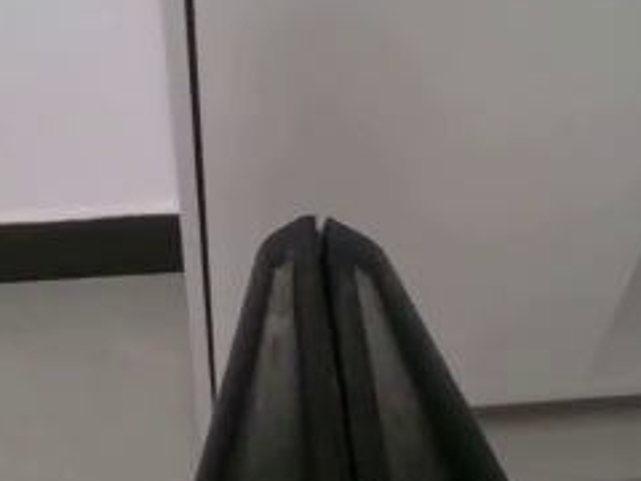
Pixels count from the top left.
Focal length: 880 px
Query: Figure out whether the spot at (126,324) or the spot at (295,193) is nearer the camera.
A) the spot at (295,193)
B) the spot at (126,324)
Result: A) the spot at (295,193)
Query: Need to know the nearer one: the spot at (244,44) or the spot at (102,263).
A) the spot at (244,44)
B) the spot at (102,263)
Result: A) the spot at (244,44)
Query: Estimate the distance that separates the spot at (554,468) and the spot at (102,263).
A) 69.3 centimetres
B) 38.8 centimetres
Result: B) 38.8 centimetres
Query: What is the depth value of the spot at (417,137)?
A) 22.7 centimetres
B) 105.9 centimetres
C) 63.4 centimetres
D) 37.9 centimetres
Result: D) 37.9 centimetres
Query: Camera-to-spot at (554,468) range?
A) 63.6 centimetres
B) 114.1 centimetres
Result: A) 63.6 centimetres
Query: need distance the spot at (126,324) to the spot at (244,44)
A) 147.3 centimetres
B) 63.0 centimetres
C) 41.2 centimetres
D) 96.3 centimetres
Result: C) 41.2 centimetres
